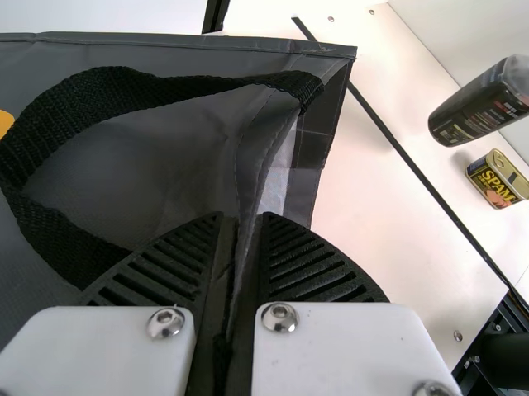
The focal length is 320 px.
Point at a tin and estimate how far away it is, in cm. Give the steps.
Position in the image: (493, 173)
Endpoints: (480, 158), (517, 202)
Size in pixels = √((517 - 480)² + (202 - 158)²) = 57 px
Physical size ≈ 9.4 cm
Depth = focal length · physical size / size in pixels = 320 · 9.4 / 57 = 52.8 cm
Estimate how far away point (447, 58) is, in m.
0.709
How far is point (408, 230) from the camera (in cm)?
47.8
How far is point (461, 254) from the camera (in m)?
0.495
